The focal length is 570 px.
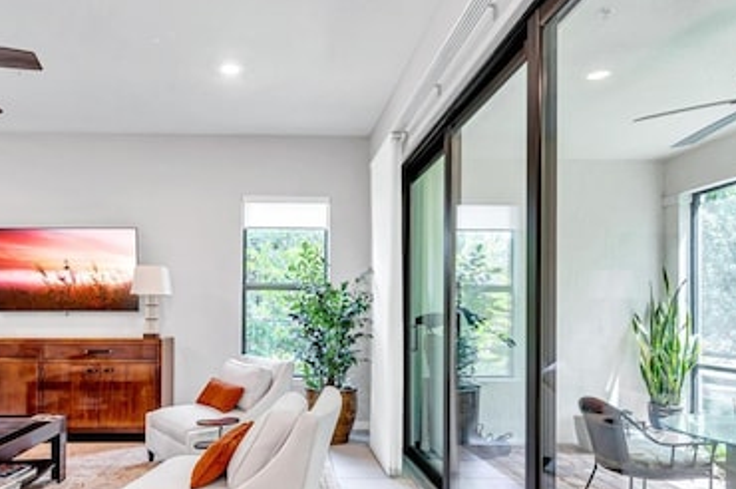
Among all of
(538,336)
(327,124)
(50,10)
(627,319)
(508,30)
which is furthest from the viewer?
(327,124)

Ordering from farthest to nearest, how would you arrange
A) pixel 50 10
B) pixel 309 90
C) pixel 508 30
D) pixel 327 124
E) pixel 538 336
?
pixel 327 124 → pixel 309 90 → pixel 50 10 → pixel 508 30 → pixel 538 336

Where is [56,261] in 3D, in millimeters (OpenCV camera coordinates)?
(-2924, 151, 5039)

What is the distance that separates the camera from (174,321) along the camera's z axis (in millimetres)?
5254

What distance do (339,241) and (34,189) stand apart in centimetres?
297

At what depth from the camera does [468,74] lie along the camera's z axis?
3067 mm

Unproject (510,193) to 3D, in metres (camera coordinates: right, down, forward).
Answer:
(0.62, -0.21, 2.73)

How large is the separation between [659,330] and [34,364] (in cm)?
466

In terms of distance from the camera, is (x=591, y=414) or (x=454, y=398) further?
(x=454, y=398)

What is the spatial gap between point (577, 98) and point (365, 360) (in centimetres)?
375

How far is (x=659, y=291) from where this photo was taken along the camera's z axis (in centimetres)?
161

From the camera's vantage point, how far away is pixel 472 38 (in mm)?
2815

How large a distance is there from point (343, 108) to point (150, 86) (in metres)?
1.56

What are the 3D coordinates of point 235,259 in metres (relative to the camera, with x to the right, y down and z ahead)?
(-1.29, 0.15, 5.41)

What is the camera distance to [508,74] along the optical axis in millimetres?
2788

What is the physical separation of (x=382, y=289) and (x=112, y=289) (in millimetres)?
2582

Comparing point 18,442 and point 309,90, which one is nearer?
point 18,442

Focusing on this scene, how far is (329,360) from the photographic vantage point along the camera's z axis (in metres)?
4.83

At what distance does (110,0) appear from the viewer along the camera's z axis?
3133mm

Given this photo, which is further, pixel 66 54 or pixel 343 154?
pixel 343 154

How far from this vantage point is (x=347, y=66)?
4123mm

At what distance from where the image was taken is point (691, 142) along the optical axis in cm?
154

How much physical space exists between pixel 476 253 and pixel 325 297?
2.10 m
